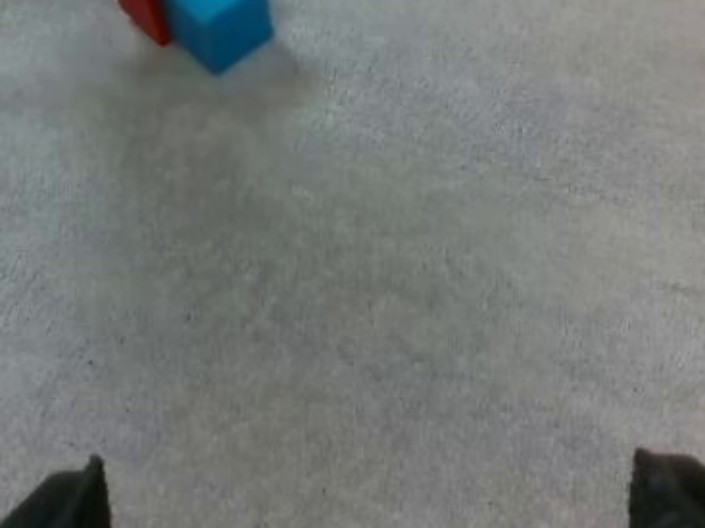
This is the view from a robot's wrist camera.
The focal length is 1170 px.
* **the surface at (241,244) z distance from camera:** 52.1cm.
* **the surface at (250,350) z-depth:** 48.9cm.
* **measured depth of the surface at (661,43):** 55.5cm.
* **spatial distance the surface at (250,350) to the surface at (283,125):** 12.5cm.
